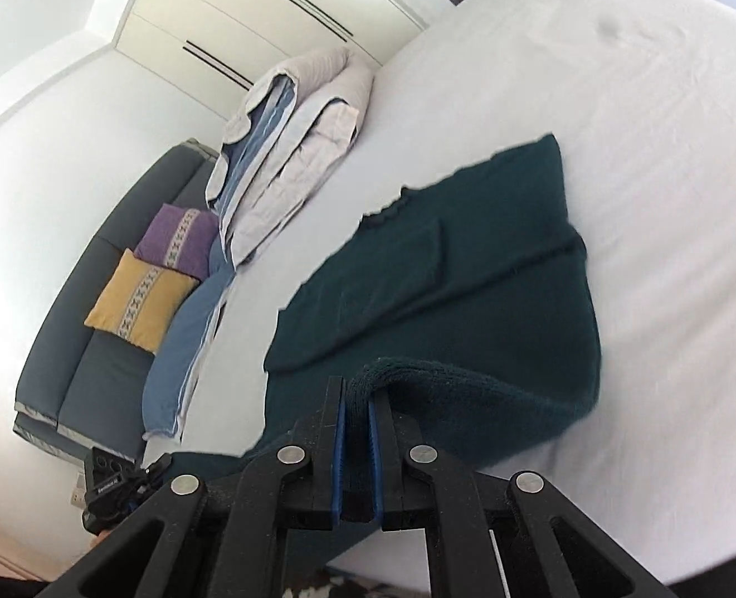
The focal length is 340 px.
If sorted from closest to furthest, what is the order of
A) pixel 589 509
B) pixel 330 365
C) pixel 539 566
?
pixel 539 566 < pixel 589 509 < pixel 330 365

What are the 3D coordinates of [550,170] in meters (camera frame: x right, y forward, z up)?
(0.223, 0.359, 0.155)

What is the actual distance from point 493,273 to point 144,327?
1.816 meters

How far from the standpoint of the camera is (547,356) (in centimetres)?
26.7

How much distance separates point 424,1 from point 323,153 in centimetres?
207.5

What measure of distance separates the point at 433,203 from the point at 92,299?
1.999 metres

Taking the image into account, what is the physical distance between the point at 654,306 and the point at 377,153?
796 mm

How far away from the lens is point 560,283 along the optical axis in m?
0.290

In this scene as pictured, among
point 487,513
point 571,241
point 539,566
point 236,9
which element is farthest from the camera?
point 236,9

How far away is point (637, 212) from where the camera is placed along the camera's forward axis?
0.825ft

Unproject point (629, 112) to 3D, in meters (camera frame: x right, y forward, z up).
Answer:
(0.324, 0.286, 0.227)

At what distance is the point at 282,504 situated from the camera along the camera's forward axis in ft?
0.215

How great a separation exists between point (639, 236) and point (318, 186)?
1011 mm

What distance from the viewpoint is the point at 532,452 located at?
240mm

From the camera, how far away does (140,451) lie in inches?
53.60

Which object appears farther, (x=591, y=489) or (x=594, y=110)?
(x=594, y=110)

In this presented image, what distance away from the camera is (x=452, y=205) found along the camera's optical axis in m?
0.492

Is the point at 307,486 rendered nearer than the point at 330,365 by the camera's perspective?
Yes

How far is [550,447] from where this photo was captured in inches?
9.09

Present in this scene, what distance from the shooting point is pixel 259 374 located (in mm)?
753

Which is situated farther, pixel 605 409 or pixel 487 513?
pixel 605 409

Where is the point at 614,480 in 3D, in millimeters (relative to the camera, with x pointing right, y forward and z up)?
(179, 176, -131)

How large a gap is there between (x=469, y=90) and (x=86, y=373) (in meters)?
2.084
